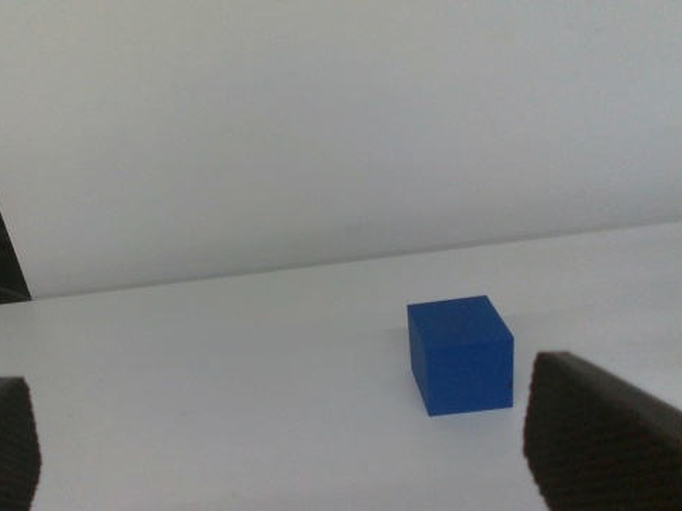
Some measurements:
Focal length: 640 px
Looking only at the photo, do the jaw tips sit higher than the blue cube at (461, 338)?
no
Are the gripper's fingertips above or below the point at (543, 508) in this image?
above
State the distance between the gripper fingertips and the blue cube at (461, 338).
277 millimeters
